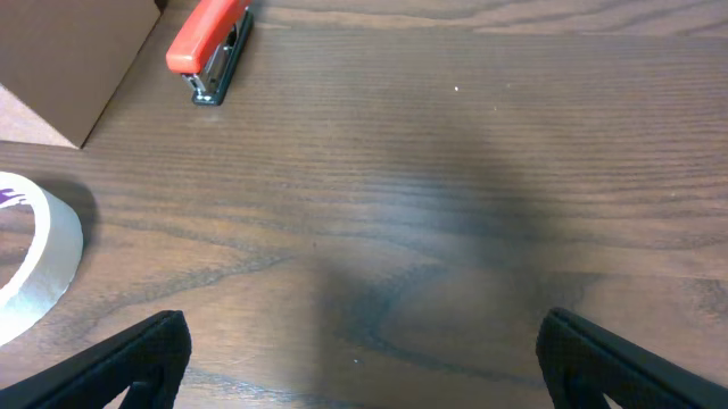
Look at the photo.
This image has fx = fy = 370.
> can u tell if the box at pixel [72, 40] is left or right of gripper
left
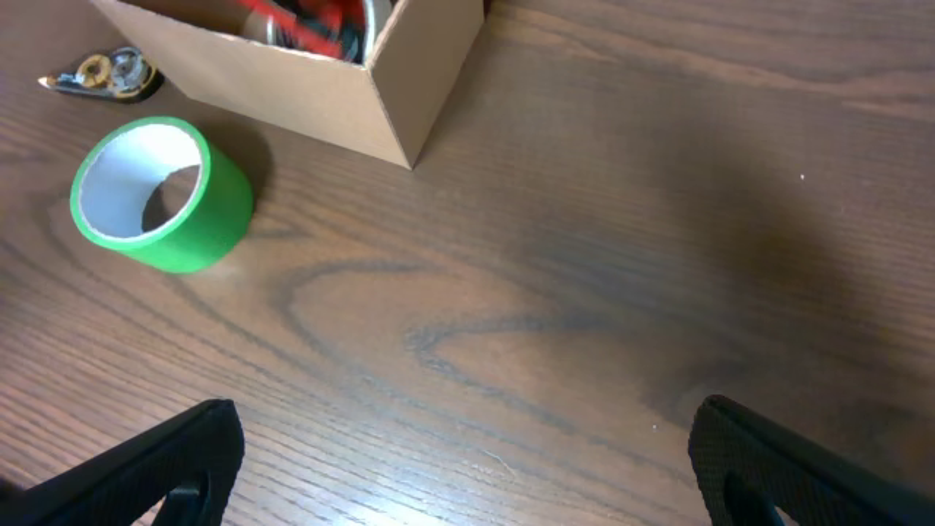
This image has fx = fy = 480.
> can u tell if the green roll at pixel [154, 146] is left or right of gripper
left
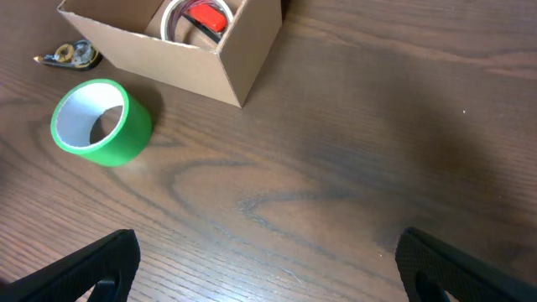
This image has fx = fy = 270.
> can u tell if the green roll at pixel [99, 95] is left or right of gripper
left
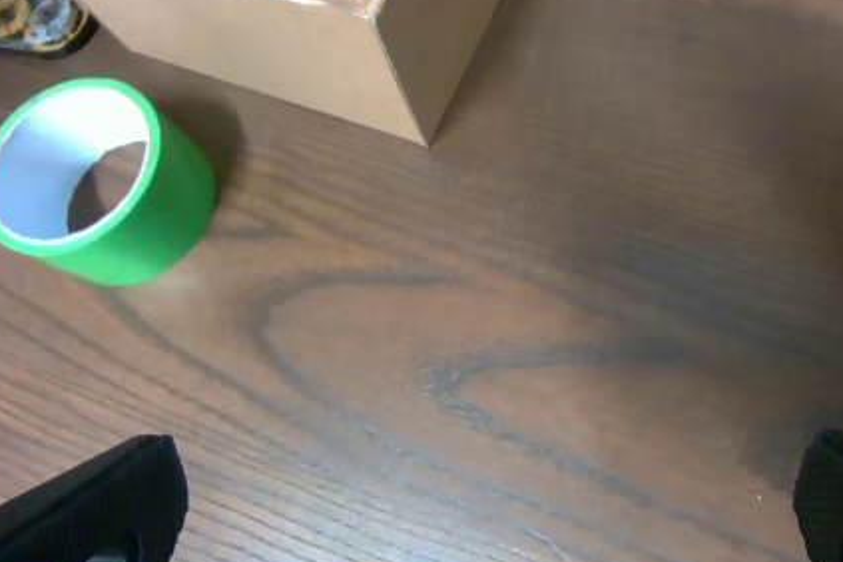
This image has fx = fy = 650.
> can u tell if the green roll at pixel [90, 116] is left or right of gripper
left
